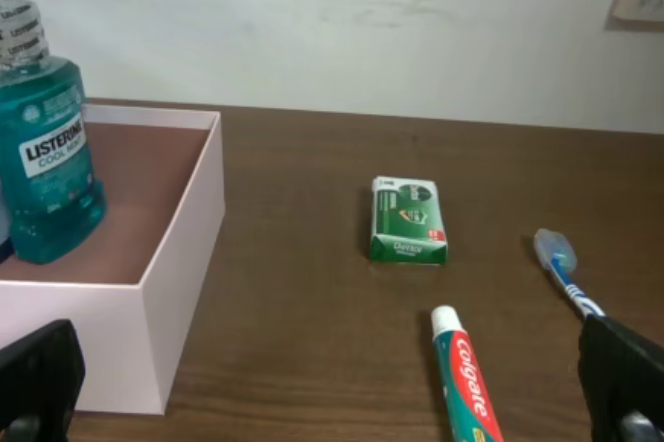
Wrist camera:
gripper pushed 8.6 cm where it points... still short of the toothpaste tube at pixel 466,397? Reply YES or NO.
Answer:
YES
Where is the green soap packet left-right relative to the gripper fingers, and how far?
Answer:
right 6.5 cm
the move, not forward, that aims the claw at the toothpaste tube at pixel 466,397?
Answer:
right 7.7 cm; down 14.6 cm
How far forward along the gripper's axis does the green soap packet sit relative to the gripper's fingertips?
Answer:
roughly 23.8 cm
